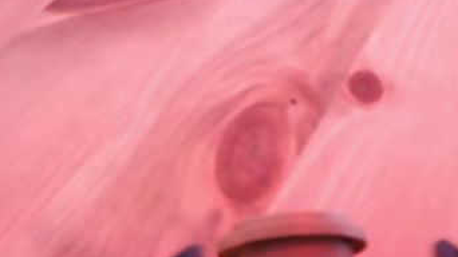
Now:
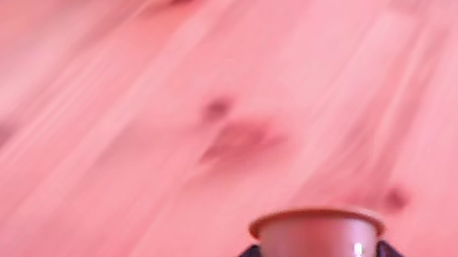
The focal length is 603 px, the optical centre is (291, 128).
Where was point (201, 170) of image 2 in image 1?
[51, 20]
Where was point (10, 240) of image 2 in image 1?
out of view
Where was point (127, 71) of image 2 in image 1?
out of view
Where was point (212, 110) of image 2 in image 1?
out of view
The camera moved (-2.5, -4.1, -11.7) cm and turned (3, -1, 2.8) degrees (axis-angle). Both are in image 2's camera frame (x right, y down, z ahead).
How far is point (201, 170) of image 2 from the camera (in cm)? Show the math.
Same point in image 1: (51, 20)
Lens distortion: small
Corrected for the turn = (51, 20) rotated by (-3, 1, -2.8) degrees = (61, 64)
Shift in x = 61 - 201 = -140 px
Pixels from centre = 61 - 291 = -230 px
Depth = (focal length × move right - pixels from centre × move ahead) / shift = (603 × (-2.5) - (-230) × (-11.7)) / (-140) = (-1507.5 - 2691) / (-140) = -4198.5 / (-140) = 30.0 cm
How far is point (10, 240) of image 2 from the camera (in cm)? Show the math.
Same point in image 1: out of view, so can't triangulate
Estimated depth ≈ 27.1 cm
